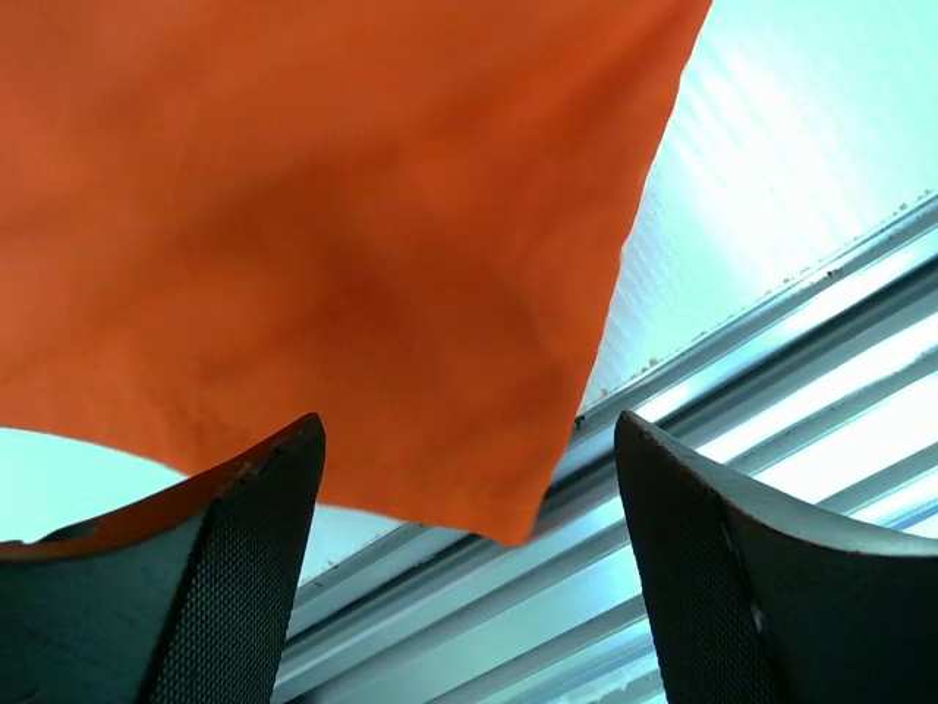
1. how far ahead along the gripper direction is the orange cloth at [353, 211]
2.7 inches
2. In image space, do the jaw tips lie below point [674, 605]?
no
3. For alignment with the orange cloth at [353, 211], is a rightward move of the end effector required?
no
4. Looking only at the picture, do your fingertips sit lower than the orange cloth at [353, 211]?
yes
